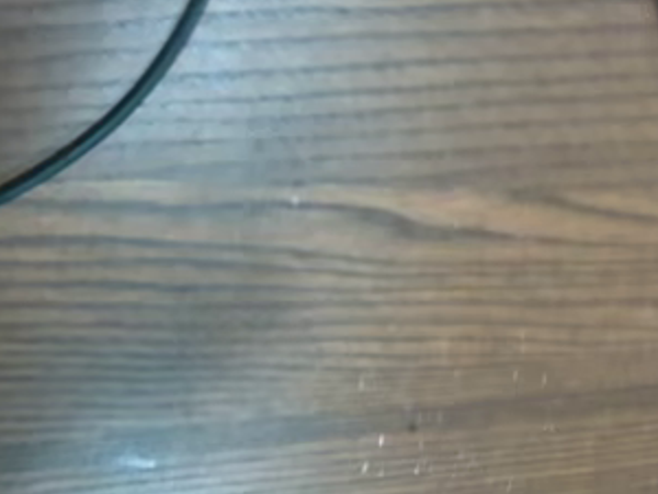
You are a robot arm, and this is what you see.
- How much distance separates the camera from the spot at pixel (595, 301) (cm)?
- Estimated at 25.5 centimeters.
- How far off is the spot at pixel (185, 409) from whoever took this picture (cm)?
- Roughly 21.0 centimeters from the viewpoint.
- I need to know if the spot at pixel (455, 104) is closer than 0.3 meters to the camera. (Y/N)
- Y
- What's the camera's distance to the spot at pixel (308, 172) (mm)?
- The depth is 207 millimeters.
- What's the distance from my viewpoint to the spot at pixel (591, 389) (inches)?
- Somewhere near 10.4 inches.
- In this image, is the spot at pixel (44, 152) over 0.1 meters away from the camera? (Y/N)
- Y
